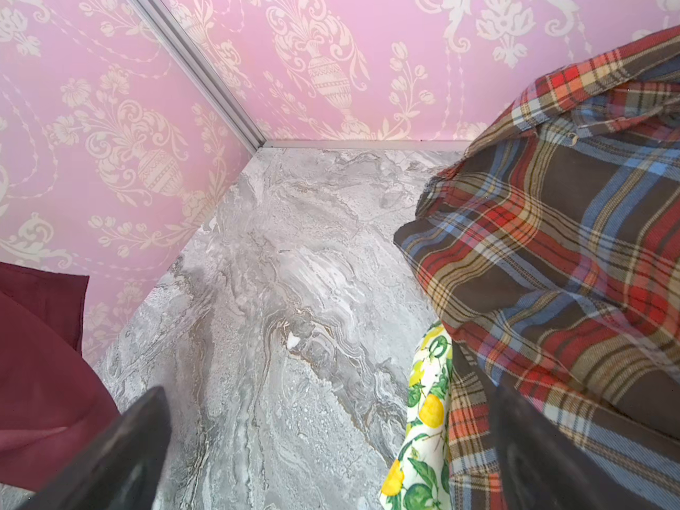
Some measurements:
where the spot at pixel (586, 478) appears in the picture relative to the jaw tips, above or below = below
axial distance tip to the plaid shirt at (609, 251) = 12 cm
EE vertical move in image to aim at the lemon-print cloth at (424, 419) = down
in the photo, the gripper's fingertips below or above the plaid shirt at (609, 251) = below
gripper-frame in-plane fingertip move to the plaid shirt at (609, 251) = right 18 cm and down 4 cm
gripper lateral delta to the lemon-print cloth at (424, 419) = right 8 cm
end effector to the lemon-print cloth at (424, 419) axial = 11 cm
